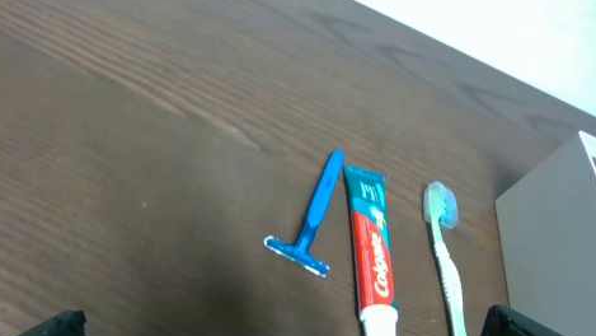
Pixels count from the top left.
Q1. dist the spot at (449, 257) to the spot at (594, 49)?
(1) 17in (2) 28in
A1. (1) 17in

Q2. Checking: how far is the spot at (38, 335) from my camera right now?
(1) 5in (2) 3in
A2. (2) 3in

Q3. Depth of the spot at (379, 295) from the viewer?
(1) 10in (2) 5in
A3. (1) 10in

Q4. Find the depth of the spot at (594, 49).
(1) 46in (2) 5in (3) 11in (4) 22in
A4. (4) 22in

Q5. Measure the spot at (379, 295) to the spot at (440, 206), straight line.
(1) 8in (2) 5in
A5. (2) 5in

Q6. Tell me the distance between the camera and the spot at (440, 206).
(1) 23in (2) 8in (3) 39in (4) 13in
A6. (4) 13in

